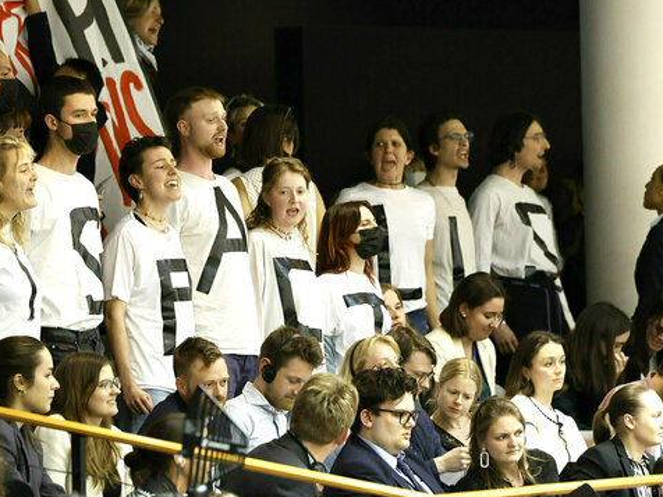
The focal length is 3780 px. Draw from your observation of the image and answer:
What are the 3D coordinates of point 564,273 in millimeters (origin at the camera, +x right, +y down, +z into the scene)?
(1209, 130, 19609)

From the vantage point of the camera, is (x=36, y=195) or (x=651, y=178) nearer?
(x=36, y=195)

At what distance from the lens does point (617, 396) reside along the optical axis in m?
13.0

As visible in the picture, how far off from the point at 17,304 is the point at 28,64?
3.12m

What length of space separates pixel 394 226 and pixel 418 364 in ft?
7.99

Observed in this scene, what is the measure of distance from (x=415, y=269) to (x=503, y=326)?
0.68m

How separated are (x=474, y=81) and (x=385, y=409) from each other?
9528 millimetres

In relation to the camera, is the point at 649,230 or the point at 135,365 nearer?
the point at 135,365

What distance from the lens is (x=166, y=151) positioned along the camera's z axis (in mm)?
13306

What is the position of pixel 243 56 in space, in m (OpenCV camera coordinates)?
(-0.49, -1.07, 21.13)

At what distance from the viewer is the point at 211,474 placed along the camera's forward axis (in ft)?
26.5

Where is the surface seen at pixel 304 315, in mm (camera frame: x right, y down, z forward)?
(-101, 249, 14094)

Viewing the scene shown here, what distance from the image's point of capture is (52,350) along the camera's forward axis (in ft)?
41.7

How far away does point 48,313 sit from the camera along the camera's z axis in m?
12.7

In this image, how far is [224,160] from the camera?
63.6 feet

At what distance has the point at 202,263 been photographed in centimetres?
1390

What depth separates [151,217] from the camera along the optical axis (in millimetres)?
13462

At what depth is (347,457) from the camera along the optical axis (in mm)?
11378

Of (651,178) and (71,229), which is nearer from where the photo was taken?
(71,229)

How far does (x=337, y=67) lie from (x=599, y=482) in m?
9.02

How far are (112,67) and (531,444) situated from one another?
116 inches
